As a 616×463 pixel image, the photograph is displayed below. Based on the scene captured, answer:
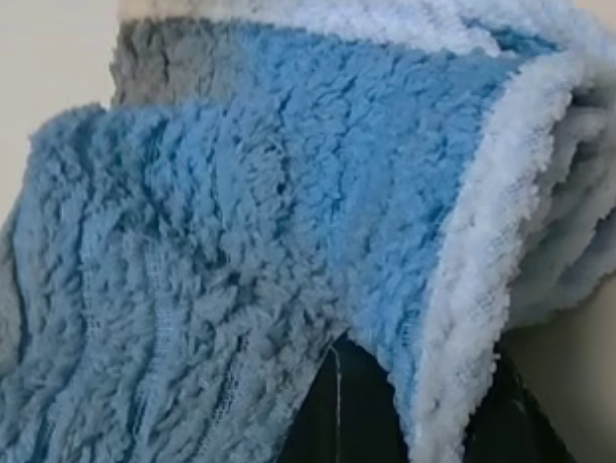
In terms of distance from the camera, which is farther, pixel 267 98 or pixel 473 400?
pixel 267 98

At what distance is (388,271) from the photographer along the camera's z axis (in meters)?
0.11

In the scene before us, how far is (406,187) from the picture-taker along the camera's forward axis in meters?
0.11

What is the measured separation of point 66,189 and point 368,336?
0.06 metres

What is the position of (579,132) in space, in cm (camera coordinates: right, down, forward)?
(3.5, -1.3, 10.2)

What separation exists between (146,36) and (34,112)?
0.05 metres

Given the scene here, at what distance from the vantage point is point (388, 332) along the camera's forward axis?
10.3 cm

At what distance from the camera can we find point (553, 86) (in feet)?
0.32

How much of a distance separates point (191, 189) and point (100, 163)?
0.02 metres

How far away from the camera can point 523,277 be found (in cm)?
10.9

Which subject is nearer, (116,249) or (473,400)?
(473,400)

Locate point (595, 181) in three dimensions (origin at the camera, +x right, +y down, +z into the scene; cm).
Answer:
(4.0, -0.7, 10.8)

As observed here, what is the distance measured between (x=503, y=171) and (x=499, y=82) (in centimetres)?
1.6

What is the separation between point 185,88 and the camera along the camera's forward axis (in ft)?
0.47

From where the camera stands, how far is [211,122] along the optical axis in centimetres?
13.4

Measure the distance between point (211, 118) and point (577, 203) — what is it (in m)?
0.06

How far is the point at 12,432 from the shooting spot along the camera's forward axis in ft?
0.41

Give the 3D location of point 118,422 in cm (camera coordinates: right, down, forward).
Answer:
(-3.0, 3.0, 12.2)

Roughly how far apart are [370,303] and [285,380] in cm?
1.9

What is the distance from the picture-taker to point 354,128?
12.2 centimetres
